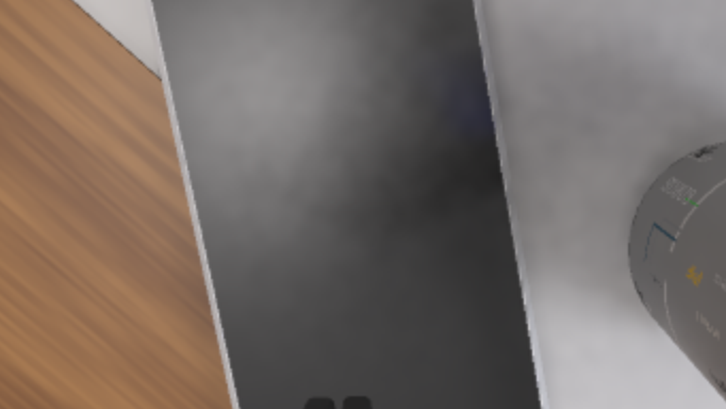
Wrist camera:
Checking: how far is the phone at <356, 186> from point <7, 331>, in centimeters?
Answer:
9.4 cm
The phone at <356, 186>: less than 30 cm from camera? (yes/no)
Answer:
yes
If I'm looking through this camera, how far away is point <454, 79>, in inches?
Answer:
7.8 in
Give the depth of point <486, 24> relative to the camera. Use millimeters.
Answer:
206 mm
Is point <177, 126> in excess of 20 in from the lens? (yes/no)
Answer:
no
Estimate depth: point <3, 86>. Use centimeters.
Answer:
21.2 cm
